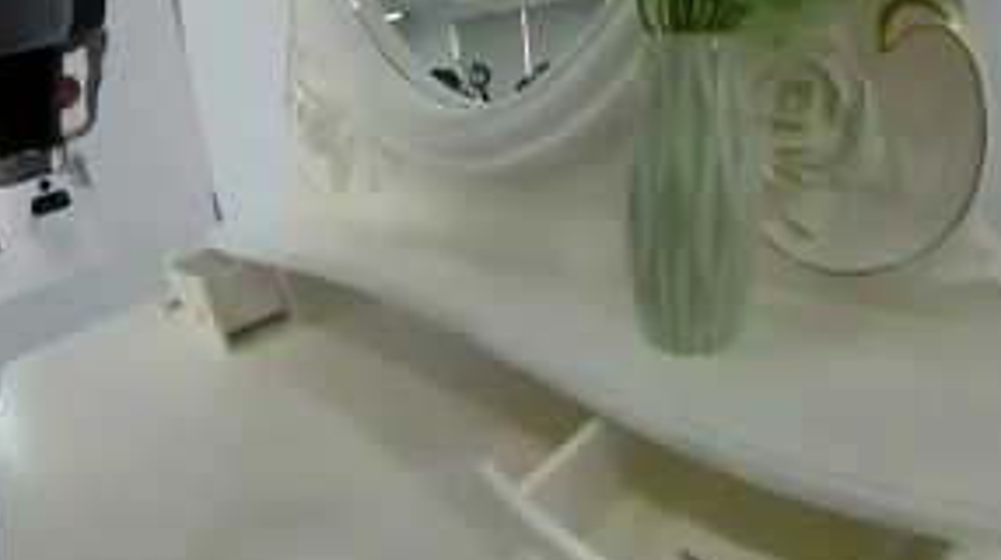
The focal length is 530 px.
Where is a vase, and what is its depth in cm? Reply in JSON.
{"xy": [691, 197], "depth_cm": 19.1}
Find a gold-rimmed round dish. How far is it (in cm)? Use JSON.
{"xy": [894, 145], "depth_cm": 21.2}
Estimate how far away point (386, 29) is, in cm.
43.8
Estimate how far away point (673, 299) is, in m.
0.218
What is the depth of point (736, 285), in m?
0.216
